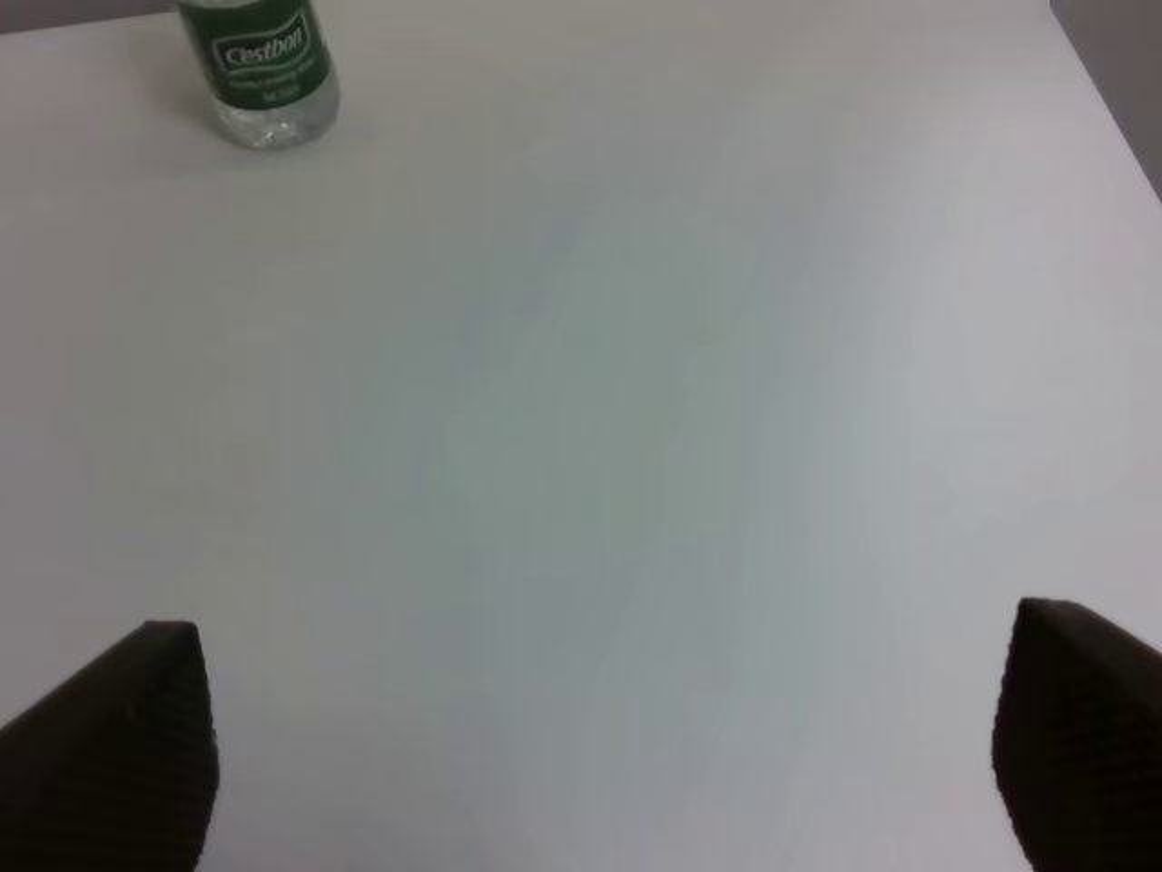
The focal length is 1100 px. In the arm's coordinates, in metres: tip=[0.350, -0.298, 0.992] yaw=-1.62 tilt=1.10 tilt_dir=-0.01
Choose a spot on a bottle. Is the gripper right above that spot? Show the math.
Bottle: pixel (262, 64)
Spot straight below the gripper: below the picture
Gap right in the picture: about -0.131 m
Gap up in the picture: about 0.348 m
Picture right, in the arm's axes = (cos(yaw), sin(yaw)) = (cos(-1.62), sin(-1.62)) = (-0.049, -0.999)
Picture up, in the arm's axes = (-sin(yaw), cos(yaw)) = (0.999, -0.049)
Move = gap right * picture right + gap up * picture up = -0.131 * (-0.049, -0.999) + 0.348 * (0.999, -0.049) = (0.354, 0.114) m
Target = tip + move = (0.350, -0.298) + (0.354, 0.114) = (0.704, -0.184) m
Length of the move = sqrt(0.354^2 + 0.114^2) = 0.372 m
Lined up (within 0.02 m)? 0.372 >= 0.02, so no
